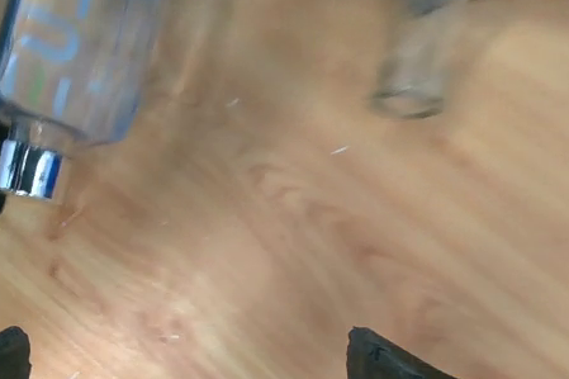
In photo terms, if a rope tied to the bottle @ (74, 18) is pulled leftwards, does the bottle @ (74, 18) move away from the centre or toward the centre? away from the centre
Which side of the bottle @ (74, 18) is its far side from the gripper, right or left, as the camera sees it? left
